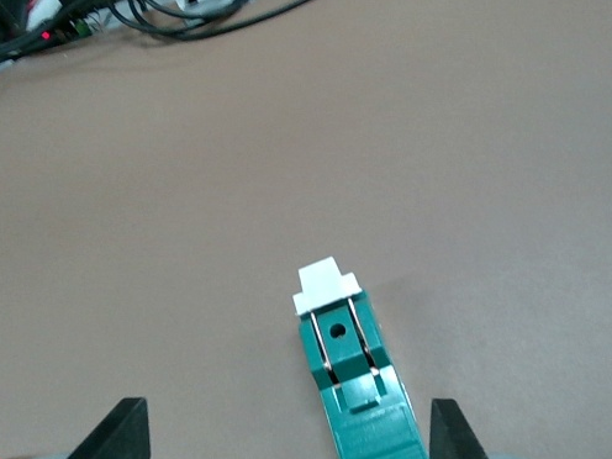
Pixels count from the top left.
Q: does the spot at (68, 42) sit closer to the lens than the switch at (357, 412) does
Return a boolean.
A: false
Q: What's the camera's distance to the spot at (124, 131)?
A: 45.3 centimetres, roughly.
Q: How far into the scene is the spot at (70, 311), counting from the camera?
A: Somewhere near 36.7 centimetres.
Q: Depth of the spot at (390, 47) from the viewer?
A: Around 42.0 centimetres.
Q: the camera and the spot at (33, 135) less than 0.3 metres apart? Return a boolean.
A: false
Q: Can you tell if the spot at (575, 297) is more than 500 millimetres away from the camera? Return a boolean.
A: false
